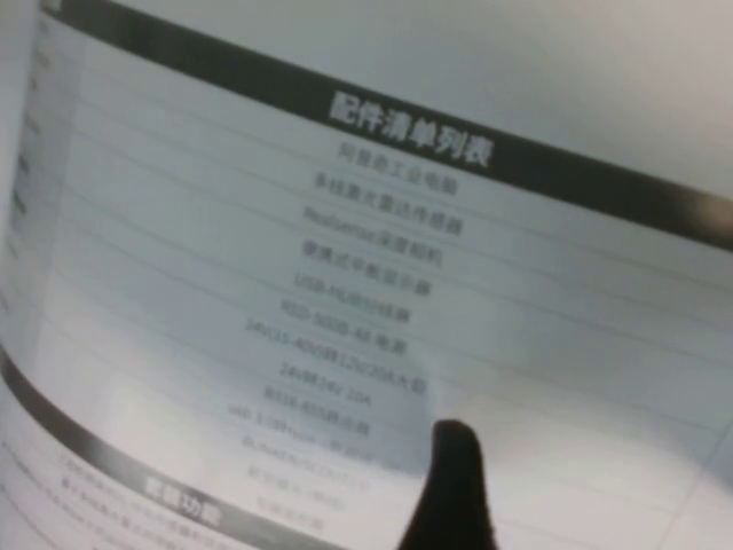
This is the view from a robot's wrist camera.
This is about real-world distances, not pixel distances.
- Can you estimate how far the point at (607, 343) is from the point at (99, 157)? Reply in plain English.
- ~87 millimeters
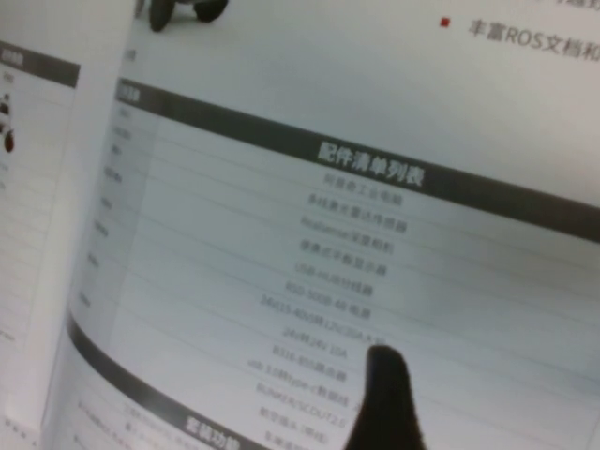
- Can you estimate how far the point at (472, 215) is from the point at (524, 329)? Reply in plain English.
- ~26 millimeters
